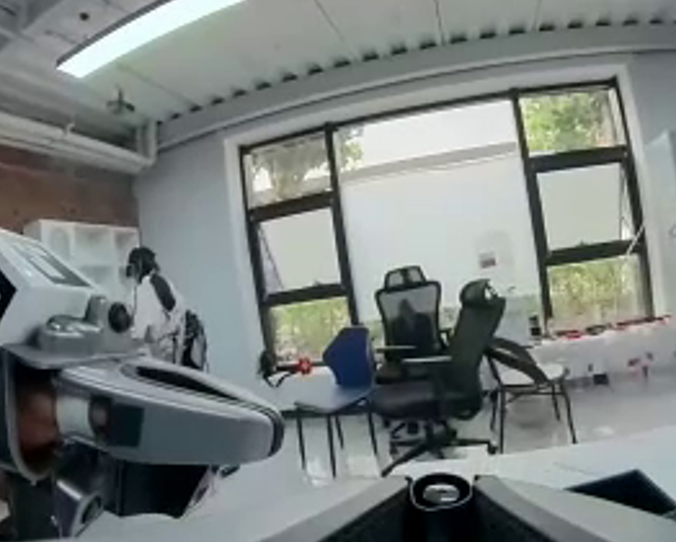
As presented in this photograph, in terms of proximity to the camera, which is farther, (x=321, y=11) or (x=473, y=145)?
(x=473, y=145)

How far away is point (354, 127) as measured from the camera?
11.500 ft

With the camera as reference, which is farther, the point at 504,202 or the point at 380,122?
the point at 380,122

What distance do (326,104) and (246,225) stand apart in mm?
1357

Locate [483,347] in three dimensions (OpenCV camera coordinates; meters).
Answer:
(0.768, 0.411, 1.949)

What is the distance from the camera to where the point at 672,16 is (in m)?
2.072

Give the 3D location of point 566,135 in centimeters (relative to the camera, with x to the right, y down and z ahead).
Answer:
(190.3, -121.6, 287.1)

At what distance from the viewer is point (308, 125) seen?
3.573 meters

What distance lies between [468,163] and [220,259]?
2.391 meters

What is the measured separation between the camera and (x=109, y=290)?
332.1 centimetres

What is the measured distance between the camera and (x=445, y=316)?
3245 millimetres

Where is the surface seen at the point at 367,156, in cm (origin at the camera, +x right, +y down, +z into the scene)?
(24.2, -103.5, 346.6)

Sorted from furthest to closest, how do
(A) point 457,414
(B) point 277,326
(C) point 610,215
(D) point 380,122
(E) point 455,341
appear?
(B) point 277,326 > (D) point 380,122 > (C) point 610,215 > (E) point 455,341 > (A) point 457,414

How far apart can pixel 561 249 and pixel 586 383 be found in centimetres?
115.4

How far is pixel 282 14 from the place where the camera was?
2392 mm

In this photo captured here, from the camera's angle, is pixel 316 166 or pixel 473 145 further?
pixel 316 166

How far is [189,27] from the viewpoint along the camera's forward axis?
2395mm

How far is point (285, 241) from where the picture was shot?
378.2 centimetres

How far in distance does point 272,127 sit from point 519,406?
3.142 meters

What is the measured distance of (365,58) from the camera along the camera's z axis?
3.030m

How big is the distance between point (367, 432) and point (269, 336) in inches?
58.42

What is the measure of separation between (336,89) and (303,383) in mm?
2519

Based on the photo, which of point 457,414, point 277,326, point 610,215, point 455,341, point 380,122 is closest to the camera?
point 457,414
